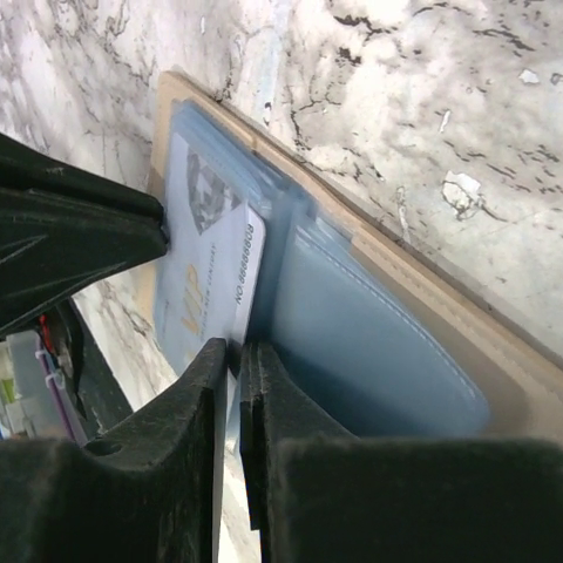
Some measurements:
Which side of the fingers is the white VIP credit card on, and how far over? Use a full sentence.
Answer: The off-center distance of the white VIP credit card from the gripper centerline is 0.9 cm to the left.
